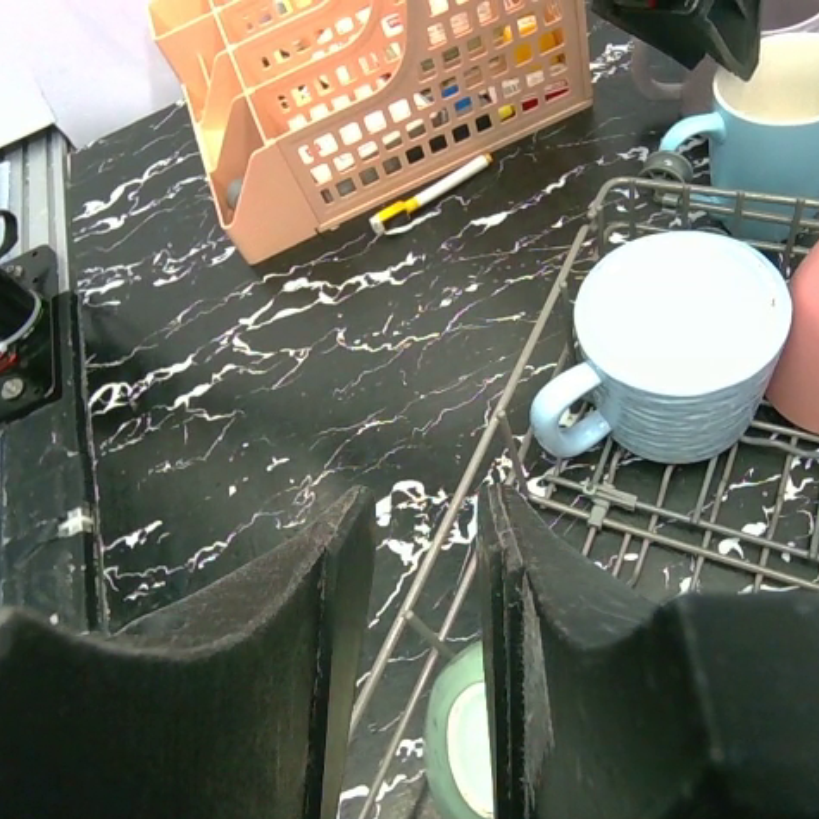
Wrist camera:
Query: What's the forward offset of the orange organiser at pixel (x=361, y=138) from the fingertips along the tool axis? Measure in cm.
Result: 41.5 cm
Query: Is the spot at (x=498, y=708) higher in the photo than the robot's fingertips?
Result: No
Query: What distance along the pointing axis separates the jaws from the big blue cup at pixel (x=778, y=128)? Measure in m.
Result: 0.271 m
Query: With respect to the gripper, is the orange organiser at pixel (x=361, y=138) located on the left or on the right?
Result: Left
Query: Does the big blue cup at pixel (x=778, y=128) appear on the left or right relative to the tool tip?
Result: Right
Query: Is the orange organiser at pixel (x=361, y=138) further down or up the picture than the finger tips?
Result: Up
